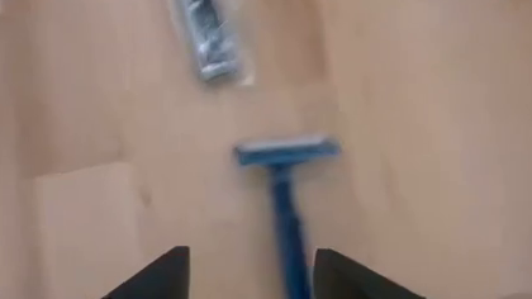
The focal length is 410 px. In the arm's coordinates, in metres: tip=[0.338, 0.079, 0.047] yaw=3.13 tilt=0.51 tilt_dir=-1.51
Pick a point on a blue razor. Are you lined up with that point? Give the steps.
Blue razor: pixel (285, 233)
Spot straight below the gripper: (253, 259)
Offset right in the picture ≈ 0.013 m
Offset up in the picture ≈ 0.010 m
Picture right, in the arm's axes = (cos(yaw), sin(yaw)) = (cos(3.13), sin(3.13)) = (-1.000, 0.012)
Picture up, in the arm's axes = (-sin(yaw), cos(yaw)) = (-0.012, -1.000)
Move = offset right * picture right + offset up * picture up = 0.013 * (-1.000, 0.012) + 0.010 * (-0.012, -1.000) = (-0.013, -0.010) m
Goal = tip + move = (0.338, 0.079) + (-0.013, -0.010) = (0.325, 0.069) m
Length of the move = sqrt((-0.013)^2 + (-0.010)^2) = 0.016 m
Lined up (within 0.02 m)? 0.016 < 0.02, so yes
